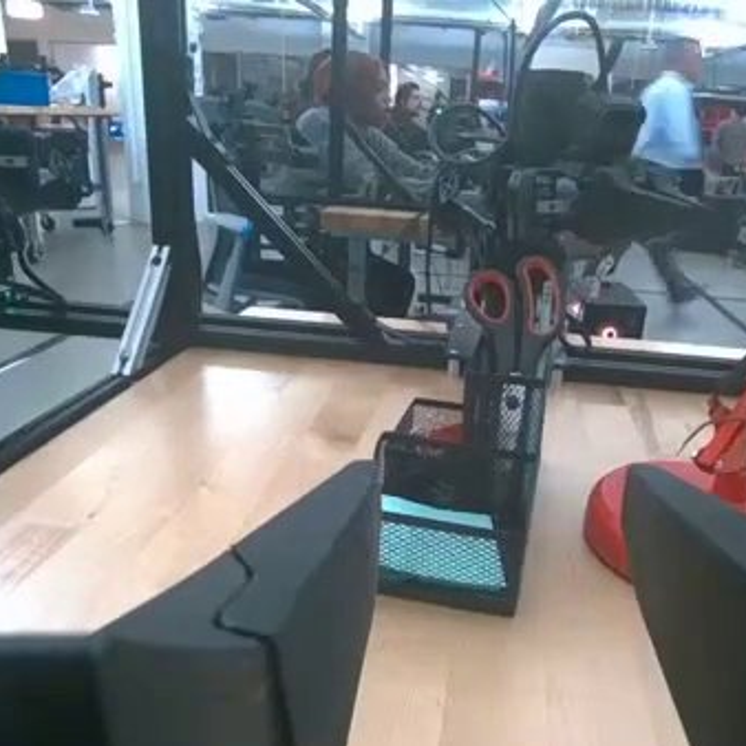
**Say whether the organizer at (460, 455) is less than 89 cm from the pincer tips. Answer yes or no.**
Yes

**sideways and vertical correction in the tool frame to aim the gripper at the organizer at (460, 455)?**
Right by 0.4 cm, down by 14.9 cm

